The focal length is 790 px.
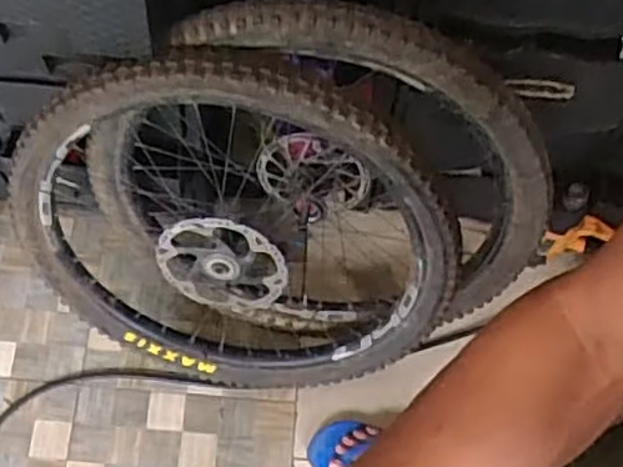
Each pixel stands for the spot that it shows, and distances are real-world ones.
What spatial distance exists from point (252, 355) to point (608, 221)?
2.148 ft

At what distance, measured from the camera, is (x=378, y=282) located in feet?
4.872

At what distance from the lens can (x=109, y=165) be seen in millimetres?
1162

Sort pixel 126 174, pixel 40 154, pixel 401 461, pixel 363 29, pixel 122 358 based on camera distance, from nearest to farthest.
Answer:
pixel 401 461 < pixel 363 29 < pixel 40 154 < pixel 126 174 < pixel 122 358

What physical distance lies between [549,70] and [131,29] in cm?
52.4

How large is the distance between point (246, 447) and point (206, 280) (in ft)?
1.162

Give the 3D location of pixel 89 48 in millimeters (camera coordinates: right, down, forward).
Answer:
(-283, -235, 969)

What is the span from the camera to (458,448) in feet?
1.471

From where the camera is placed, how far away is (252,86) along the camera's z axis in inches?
37.29

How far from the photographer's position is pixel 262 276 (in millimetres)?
1169

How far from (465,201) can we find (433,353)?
28.3 centimetres

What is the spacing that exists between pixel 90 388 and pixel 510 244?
2.535 feet

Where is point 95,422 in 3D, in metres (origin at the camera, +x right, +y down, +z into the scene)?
(-0.391, 0.340, 1.391)

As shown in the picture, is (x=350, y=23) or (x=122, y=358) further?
(x=122, y=358)

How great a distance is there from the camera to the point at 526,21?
1.002 meters

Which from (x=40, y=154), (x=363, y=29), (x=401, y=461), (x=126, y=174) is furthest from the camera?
(x=126, y=174)

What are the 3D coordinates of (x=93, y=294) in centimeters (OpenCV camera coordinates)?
(-37.2, 10.3, 130.6)

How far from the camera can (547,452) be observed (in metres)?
0.454

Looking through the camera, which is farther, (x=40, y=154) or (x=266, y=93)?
(x=40, y=154)

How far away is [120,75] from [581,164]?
2.430 ft

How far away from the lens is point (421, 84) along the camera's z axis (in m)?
0.965

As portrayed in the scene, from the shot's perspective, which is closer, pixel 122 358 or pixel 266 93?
pixel 266 93

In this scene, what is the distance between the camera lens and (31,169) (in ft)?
3.604
